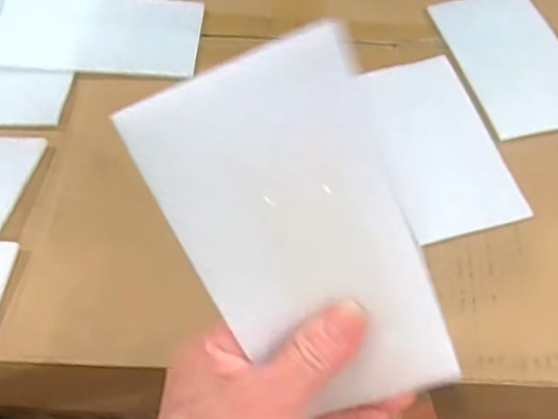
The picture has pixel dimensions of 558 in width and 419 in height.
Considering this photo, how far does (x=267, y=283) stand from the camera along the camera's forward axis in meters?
0.223

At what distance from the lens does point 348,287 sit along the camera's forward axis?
229 mm

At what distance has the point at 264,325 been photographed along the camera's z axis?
22.7 centimetres

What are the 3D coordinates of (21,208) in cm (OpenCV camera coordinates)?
(-16.1, 0.0, 38.8)

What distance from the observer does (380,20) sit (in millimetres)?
491

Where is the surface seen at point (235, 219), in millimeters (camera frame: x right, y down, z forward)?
(-15, 3, 214)

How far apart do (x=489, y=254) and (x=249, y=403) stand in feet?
0.691

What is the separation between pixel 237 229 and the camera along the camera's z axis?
0.215 meters

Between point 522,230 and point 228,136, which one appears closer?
point 228,136

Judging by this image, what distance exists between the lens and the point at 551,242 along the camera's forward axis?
0.368m

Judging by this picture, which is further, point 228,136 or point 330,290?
point 330,290

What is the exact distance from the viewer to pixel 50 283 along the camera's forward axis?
36.5 centimetres

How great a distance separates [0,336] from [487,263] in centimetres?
28.4

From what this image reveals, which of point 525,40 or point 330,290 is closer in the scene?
point 330,290

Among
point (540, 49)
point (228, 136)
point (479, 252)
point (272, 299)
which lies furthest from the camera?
point (540, 49)

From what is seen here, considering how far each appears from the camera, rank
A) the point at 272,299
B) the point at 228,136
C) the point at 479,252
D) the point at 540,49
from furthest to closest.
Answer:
the point at 540,49
the point at 479,252
the point at 272,299
the point at 228,136

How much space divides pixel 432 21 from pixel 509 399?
297 millimetres

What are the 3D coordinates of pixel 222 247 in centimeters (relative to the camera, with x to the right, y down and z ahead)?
(-2.0, 1.4, 21.6)

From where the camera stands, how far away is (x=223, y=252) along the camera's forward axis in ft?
0.712

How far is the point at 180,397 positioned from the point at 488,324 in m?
0.193

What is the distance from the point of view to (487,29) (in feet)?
1.542

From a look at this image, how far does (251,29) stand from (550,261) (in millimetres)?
283

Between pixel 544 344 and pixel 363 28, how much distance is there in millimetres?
279
